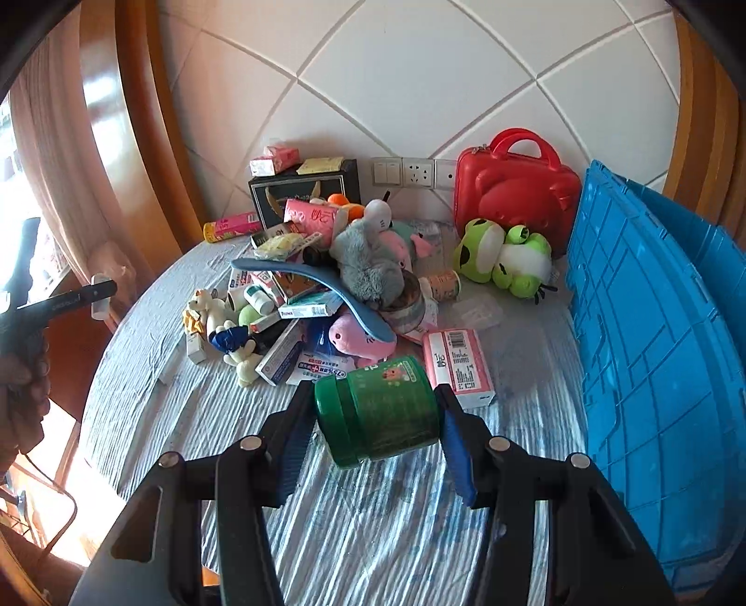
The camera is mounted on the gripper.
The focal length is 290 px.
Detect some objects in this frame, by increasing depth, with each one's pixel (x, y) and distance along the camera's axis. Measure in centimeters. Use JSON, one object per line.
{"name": "pink and white box", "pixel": [455, 358], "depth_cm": 40.2}
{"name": "pink pig plush toy", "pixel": [345, 333], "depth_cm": 40.6}
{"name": "gray plush toy", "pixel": [371, 272], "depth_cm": 40.8}
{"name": "pink tissue pack", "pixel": [329, 220], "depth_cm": 49.4}
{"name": "green frog plush toy", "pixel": [518, 261], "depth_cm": 50.6}
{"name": "red carrying case", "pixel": [500, 185], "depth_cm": 51.7}
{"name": "pink pig plush toy", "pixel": [407, 245], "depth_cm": 57.9}
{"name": "pink tissue pack", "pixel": [274, 160], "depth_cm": 61.9}
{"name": "black box", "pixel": [288, 184], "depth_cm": 65.6}

